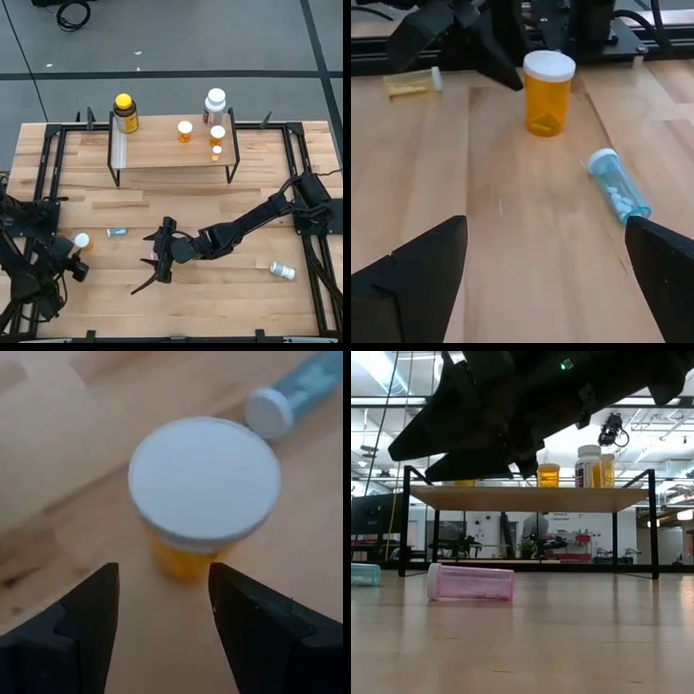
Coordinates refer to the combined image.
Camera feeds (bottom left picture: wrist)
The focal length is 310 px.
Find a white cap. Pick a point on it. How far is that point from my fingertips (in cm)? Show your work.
Where the fingertips would meet: at (166, 579), depth ≈ 11.0 cm
White cap: at (206, 494), depth ≈ 9.5 cm
Forward = object depth - fingertip depth = 9.5 - 11.0 = -1.5 cm
Right of the fingertips ≈ 1.1 cm
Down from the fingertips ≈ -2.9 cm
Total distance = √(forward² + right² + down²) = √((-1.5)² + 1.1² + (-2.9)²) = 3.4 cm
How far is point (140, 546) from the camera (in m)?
0.165
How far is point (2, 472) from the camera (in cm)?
18.6
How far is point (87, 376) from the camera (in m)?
0.206
